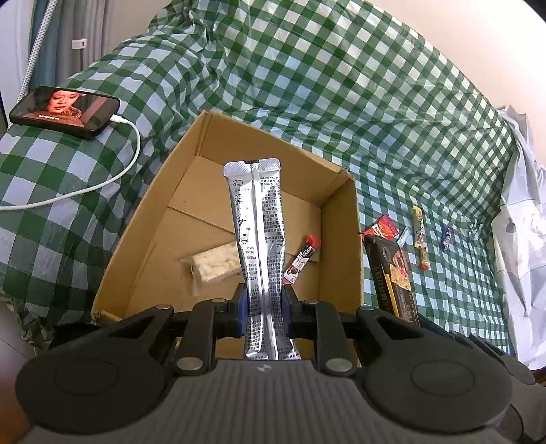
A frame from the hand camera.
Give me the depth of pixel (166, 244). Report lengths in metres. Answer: About 0.339 m.
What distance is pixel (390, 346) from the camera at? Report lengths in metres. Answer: About 0.063 m.
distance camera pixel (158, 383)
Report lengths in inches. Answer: About 1.9 in.
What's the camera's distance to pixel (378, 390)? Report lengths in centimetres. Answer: About 4.6 cm.
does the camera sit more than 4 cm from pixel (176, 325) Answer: Yep.
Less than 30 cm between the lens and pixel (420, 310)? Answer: Nope.
